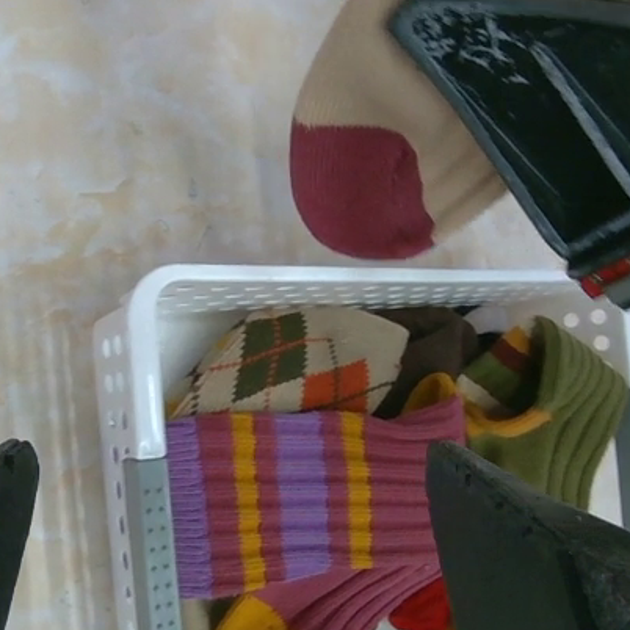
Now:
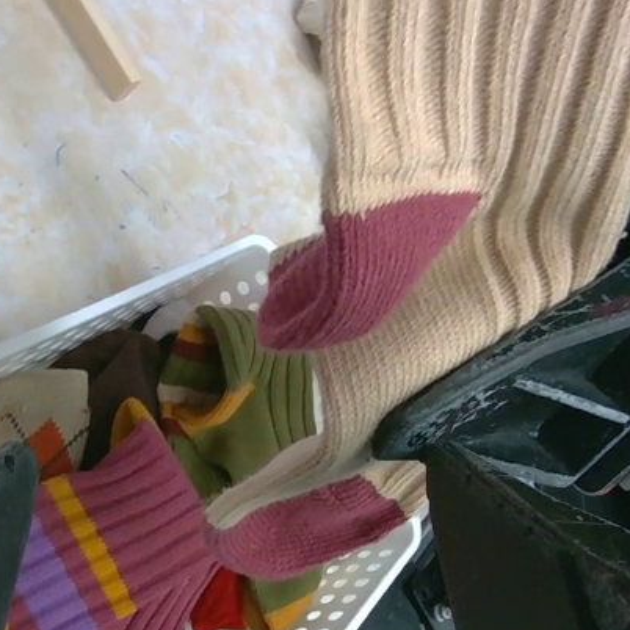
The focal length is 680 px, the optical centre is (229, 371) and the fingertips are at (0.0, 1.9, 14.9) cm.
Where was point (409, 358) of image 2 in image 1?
out of view
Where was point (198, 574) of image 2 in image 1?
[432, 565]
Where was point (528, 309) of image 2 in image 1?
out of view
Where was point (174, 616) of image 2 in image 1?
[392, 594]
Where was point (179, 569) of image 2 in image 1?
[422, 551]
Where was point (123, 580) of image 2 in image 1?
[370, 534]
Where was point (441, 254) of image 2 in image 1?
out of view
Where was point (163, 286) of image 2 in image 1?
[491, 282]
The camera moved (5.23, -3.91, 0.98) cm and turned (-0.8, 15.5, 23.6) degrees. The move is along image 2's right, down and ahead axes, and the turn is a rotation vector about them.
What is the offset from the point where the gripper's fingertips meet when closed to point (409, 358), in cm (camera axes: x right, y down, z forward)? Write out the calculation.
In image 1: out of view, so can't triangulate
Depth by eye ≈ 13.3 cm
Right of the camera = (x - centre x) * depth / focal length = (409 - 229) * 13.3 / 680 = 3.5 cm
Down from the camera = (y - centre y) * depth / focal length = (358 - 371) * 13.3 / 680 = -0.3 cm
Offset = (right, down, depth) - fingertips = (3.5, -0.3, 13.3) - (0.0, 1.9, 14.9) = (3.5, -2.2, -1.6) cm
Is that point where the fingertips would close? no
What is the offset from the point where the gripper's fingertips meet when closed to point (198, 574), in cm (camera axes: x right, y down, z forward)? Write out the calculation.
In image 1: (432, 565)
Lens distortion: small
Without the rotation = (432, 565) rotated by (0.8, -15.5, -23.6) degrees = (301, 489)
Shift in x = 301 - 198 = 103 px
Pixels from centre = 301 - 229 = 72 px
Depth = (focal length * move right - pixels from centre * move ahead) / shift = (680 * 5.23 - 72 * 0.98) / 103 = (3556.4 - 70.56) / 103 = 3485.84 / 103 = 33.8 cm
Right of the camera = (x - centre x) * depth / focal length = (198 - 229) * 33.8 / 680 = -1.5 cm
Down from the camera = (y - centre y) * depth / focal length = (574 - 371) * 33.8 / 680 = 10.1 cm
Offset = (right, down, depth) - fingertips = (-1.5, 10.1, 33.8) - (0.0, 1.9, 14.9) = (-1.5, 8.2, 18.9) cm
Is that point where the fingertips would close? no
